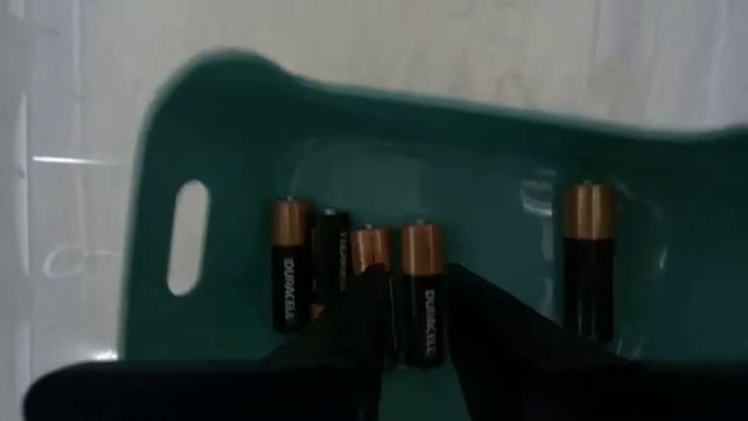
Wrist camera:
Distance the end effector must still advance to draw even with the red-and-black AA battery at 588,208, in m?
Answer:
Approximately 0.013 metres.
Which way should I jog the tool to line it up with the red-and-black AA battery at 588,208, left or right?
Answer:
My answer: right.
